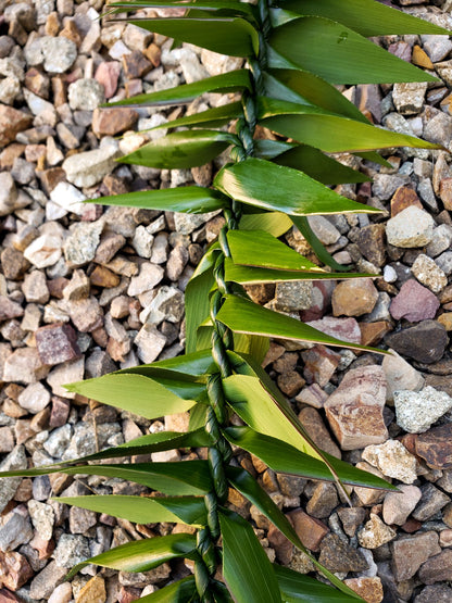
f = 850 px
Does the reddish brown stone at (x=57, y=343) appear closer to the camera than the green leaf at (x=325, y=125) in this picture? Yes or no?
No.
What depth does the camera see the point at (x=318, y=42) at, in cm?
About 51.5 cm.
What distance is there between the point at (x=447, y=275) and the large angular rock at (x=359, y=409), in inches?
That's roughly 4.6 in.
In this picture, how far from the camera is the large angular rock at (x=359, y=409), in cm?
53.8 cm from the camera.
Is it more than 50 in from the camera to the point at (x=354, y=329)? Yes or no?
No.
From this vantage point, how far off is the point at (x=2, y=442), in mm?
About 589 mm from the camera.
